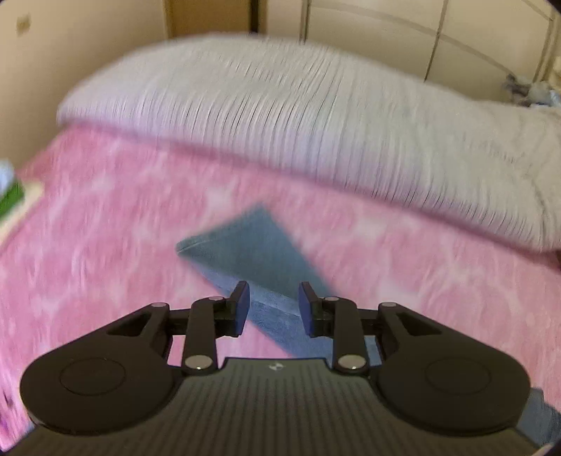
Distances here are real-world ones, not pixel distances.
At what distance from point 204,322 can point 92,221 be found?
44.6 cm

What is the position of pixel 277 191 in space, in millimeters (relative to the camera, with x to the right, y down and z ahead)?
(9, -63, 462)

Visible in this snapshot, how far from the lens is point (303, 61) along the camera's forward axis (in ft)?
2.036

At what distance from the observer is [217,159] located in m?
0.509

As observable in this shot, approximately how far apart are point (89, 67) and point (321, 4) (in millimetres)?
1557

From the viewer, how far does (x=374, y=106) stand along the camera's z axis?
19.07 inches

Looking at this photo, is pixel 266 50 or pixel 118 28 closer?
pixel 266 50

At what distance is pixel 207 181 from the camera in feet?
1.550

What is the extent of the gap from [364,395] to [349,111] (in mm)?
501

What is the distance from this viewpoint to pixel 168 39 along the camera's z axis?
1.533 m

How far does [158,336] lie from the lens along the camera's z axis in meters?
0.075

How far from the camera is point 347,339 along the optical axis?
7.3 centimetres

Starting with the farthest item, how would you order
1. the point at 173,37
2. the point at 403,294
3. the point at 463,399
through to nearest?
the point at 173,37
the point at 403,294
the point at 463,399

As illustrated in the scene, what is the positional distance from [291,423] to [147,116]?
636 mm

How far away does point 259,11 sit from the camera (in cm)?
132.6

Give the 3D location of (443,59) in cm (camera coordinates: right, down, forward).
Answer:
(110.8, -108.9, 117.2)

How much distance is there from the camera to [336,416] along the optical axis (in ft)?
0.143

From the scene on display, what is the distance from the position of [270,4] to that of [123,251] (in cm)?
176.5

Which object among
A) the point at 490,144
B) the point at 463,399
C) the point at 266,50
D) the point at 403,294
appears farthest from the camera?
the point at 266,50

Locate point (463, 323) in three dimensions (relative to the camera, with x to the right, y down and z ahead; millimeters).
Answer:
(307, 155, 319)

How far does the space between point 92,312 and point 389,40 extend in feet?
6.232

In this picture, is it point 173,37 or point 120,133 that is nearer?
point 120,133

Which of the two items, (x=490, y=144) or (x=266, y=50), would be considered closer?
(x=490, y=144)
